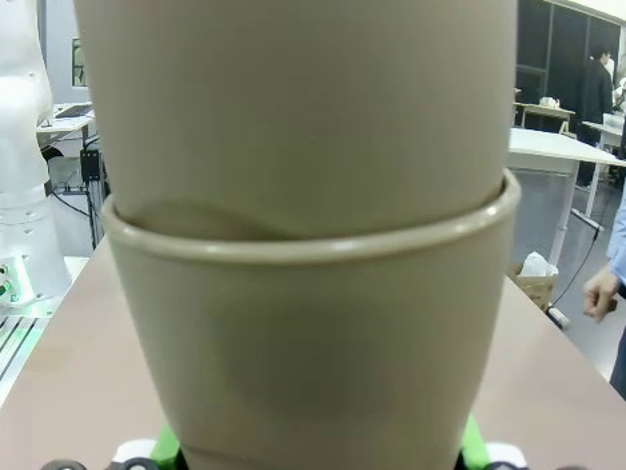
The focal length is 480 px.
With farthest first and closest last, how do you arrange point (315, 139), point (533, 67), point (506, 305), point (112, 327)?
point (533, 67) → point (506, 305) → point (112, 327) → point (315, 139)

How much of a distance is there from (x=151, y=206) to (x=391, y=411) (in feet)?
0.159

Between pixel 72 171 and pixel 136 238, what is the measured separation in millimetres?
2693

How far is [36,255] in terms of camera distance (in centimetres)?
74.4

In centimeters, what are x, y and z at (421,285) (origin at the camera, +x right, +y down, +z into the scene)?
(1.4, 0.7, 6.2)

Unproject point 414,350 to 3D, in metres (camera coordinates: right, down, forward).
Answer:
(0.015, 0.017, 0.067)

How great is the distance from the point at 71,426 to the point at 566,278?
3.180 meters

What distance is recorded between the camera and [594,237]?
365.7 centimetres

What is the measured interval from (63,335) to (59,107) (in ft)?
9.732

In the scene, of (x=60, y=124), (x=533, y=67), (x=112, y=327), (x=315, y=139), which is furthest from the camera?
(x=533, y=67)

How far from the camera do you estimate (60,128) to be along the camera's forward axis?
2135mm

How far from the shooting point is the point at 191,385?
2.91 inches

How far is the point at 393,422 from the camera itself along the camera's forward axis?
0.241 feet

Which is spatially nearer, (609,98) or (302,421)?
(302,421)

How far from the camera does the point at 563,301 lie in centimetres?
252.2

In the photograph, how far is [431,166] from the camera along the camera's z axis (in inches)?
2.26

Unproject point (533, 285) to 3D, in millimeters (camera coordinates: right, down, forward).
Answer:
(1128, 249, 2261)

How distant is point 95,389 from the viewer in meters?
0.394

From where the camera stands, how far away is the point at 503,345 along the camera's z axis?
0.504m

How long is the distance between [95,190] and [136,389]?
7.266 ft

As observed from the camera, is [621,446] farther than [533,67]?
No

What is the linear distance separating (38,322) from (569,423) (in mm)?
789

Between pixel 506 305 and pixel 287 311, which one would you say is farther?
pixel 506 305
